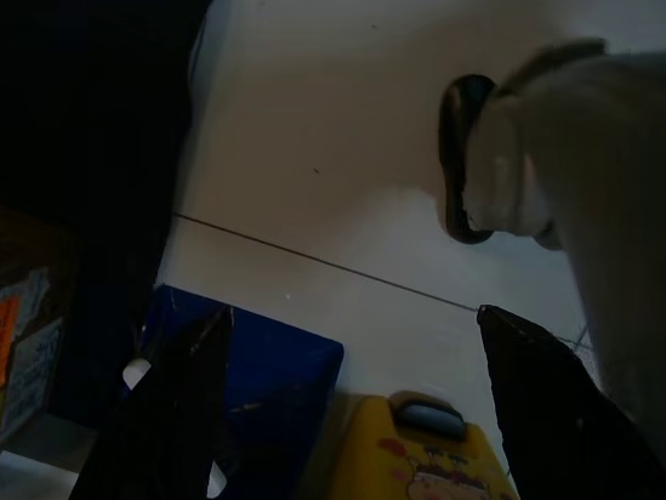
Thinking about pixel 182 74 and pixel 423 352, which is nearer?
pixel 182 74

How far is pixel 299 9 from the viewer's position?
525 mm

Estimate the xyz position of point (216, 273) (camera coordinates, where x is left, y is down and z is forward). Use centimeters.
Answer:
(14.4, 2.9, 59.5)

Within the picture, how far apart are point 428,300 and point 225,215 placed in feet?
0.903

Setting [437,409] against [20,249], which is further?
[437,409]

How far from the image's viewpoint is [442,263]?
607 millimetres

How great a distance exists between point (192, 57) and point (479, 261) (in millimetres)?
411

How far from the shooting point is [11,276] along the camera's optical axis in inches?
17.43

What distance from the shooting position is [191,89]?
537mm

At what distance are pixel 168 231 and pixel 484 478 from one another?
1.522ft

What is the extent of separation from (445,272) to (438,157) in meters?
0.142

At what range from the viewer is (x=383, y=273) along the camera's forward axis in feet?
1.994

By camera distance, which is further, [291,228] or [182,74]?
[291,228]

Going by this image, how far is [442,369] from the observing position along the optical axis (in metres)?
0.649

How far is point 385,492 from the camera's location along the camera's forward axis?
463mm

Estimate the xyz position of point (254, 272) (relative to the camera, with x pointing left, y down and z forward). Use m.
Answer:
(0.098, 0.028, 0.599)

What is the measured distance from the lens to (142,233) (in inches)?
22.47
